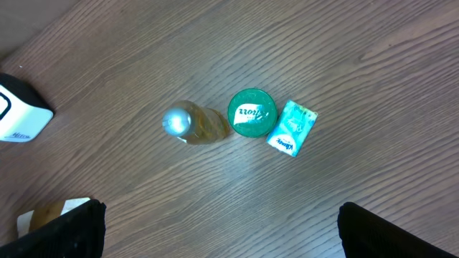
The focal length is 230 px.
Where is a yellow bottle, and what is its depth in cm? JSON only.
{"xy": [193, 123], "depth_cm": 24.0}
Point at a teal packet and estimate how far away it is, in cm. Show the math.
Pixel: (293, 128)
Opposite edges: (279, 150), (303, 107)
Size in the image = √((303 - 279)² + (150 - 107)²) = 49 px
Physical size ≈ 7.4 cm
Depth = focal length × physical size / size in the image = 230 × 7.4 / 49 = 34.7 cm
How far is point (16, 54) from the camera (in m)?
0.476
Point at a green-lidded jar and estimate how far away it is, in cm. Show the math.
Pixel: (252, 113)
Opposite edges: (227, 112), (277, 112)
Size in the image = 277 - 227 = 50 px
Physical size ≈ 6.4 cm
Depth = focal length × physical size / size in the image = 230 × 6.4 / 50 = 29.4 cm
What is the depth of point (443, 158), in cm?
33.4
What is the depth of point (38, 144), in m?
0.464
